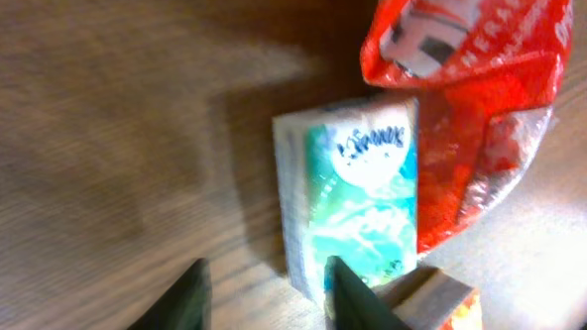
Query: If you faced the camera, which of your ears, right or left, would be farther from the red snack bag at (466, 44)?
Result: right
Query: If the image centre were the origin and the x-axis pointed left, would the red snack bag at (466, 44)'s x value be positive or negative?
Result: negative
